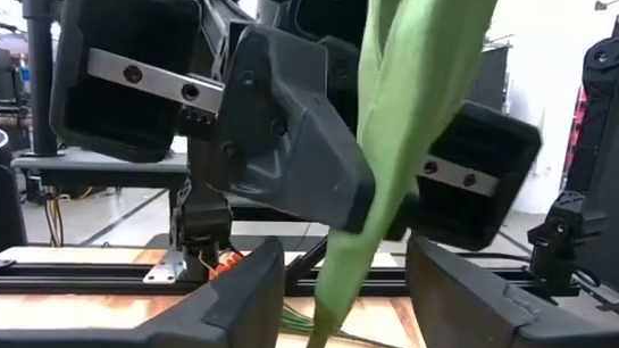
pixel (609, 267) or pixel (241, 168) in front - Pixel (241, 168).
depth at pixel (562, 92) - 3713mm.
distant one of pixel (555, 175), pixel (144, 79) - Pixel (555, 175).
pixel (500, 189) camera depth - 158mm.
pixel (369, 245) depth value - 81mm.
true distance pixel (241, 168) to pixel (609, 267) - 3179mm.
